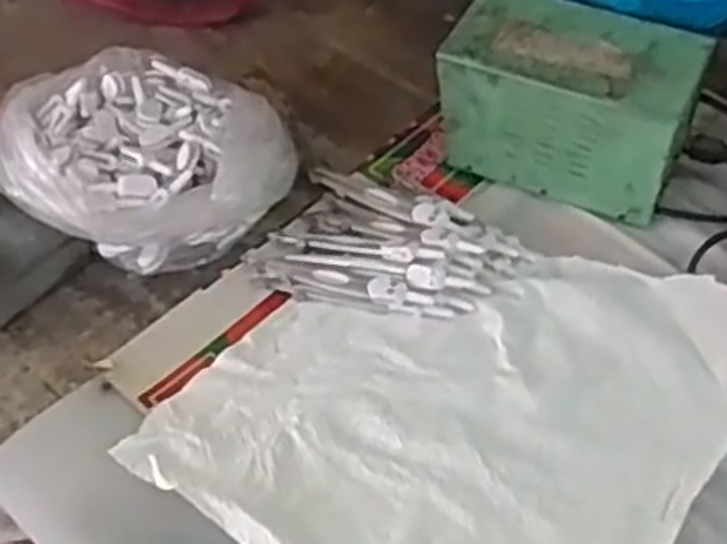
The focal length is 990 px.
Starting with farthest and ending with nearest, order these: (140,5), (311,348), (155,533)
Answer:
1. (140,5)
2. (311,348)
3. (155,533)

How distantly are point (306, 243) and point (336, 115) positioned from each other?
137mm

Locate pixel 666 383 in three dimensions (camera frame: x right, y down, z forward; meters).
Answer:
(0.176, 0.065, 0.574)

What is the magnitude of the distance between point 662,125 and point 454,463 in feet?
0.77

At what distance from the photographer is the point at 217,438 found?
559 millimetres

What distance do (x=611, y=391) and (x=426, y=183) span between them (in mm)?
200

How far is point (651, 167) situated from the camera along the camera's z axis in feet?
2.01

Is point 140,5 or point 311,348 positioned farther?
point 140,5

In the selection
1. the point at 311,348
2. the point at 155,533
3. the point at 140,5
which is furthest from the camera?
the point at 140,5

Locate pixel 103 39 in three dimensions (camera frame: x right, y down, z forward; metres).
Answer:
(-0.205, -0.183, 0.797)

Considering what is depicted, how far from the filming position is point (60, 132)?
66.7 cm

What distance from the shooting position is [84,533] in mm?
524

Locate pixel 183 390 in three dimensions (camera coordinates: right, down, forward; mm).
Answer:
(-106, 70, 584)

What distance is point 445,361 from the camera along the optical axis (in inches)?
23.17

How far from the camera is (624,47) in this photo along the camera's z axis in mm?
627

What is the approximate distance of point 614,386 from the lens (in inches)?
22.65

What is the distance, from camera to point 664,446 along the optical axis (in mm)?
550

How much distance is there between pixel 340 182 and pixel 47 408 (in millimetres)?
241

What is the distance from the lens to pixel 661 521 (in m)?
0.52

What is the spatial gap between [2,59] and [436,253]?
15.90 inches

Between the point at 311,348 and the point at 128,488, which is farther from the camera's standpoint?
the point at 311,348

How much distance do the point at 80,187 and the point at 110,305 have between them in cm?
7.6
